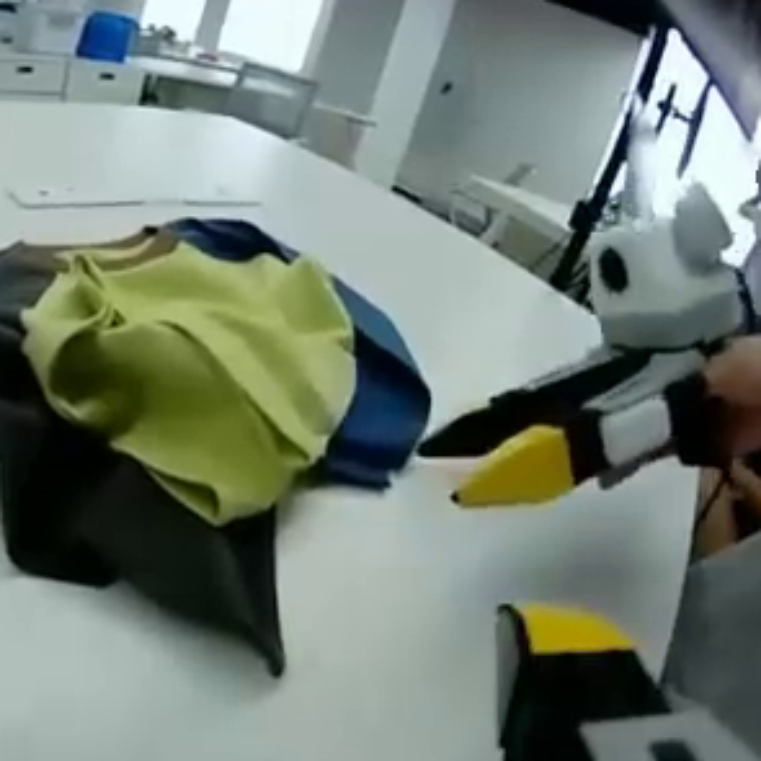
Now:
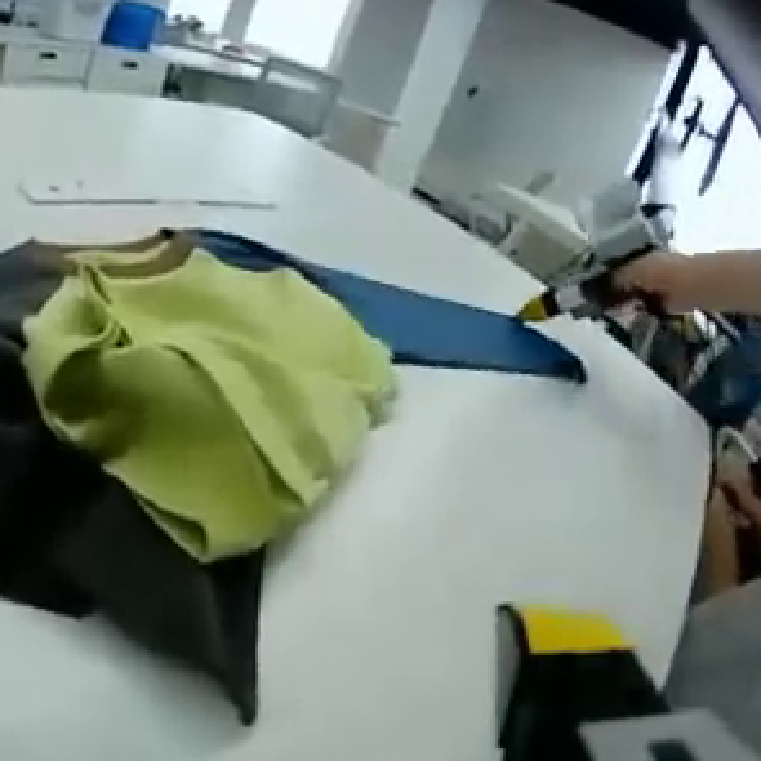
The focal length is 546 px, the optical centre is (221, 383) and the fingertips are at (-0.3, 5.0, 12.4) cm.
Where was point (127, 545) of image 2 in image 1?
[142, 514]
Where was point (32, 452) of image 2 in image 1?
[44, 430]
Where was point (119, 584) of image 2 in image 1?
[138, 552]
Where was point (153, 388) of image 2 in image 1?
[151, 362]
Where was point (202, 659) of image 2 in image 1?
[226, 617]
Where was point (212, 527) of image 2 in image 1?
[222, 490]
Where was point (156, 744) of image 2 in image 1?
[182, 707]
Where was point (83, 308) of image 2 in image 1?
[78, 295]
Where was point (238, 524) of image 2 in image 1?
[247, 486]
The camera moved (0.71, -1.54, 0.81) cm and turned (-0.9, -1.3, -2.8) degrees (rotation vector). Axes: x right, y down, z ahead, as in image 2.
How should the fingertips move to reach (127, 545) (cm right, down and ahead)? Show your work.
Match in image 1: (142, 514)
Lens distortion: too large to triangulate
Depth: about 19.4 cm
Right of the camera: about -3.5 cm
Down from the camera: about 6.0 cm
From the fingertips = (right, down, depth) - fingertips = (-3.5, 6.0, 19.4) - (-0.3, 5.0, 12.4) = (-3.2, 1.0, 7.0) cm
Would the fingertips close on that exact spot? no
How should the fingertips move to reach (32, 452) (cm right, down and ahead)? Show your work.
Match in image 1: (44, 430)
Lens distortion: too large to triangulate
Depth: about 19.5 cm
Right of the camera: about -7.1 cm
Down from the camera: about 2.6 cm
From the fingertips = (right, down, depth) - fingertips = (-7.1, 2.6, 19.5) - (-0.3, 5.0, 12.4) = (-6.8, -2.4, 7.1) cm
Would the fingertips close on that exact spot? no
